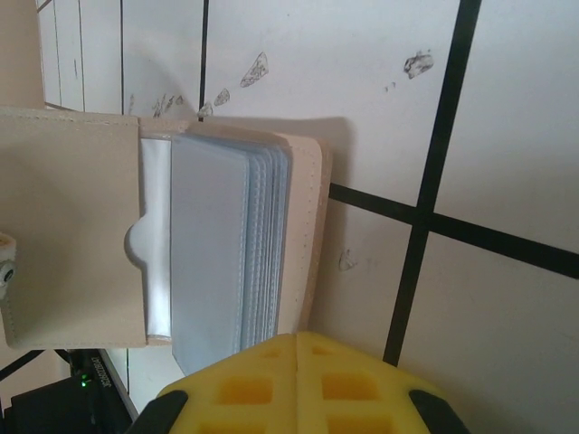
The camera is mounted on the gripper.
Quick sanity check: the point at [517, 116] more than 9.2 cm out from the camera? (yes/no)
No
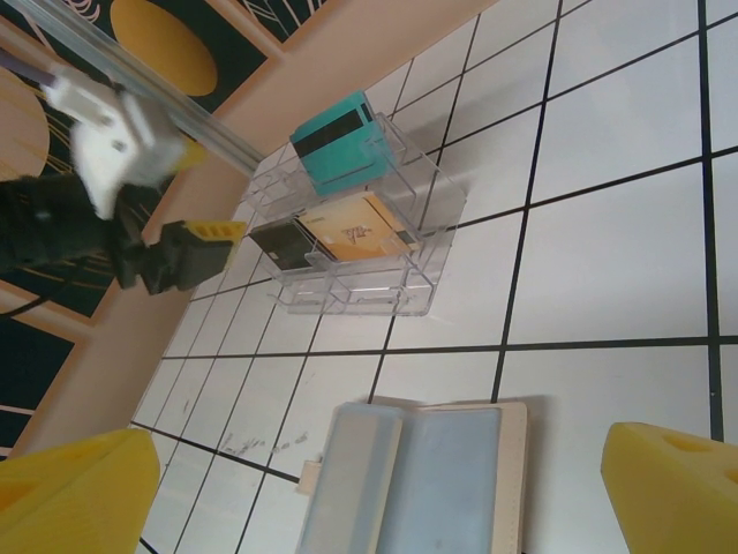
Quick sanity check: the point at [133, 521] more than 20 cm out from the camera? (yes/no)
No
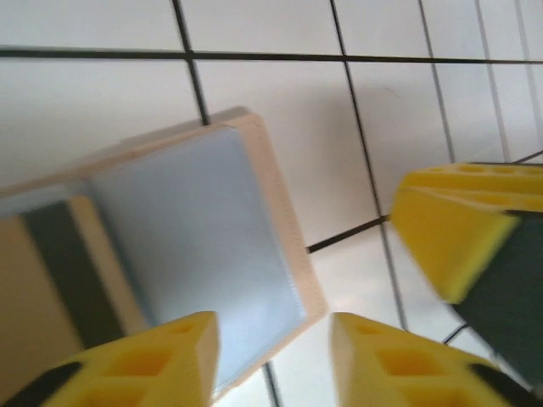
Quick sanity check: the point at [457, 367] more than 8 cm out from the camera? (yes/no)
No
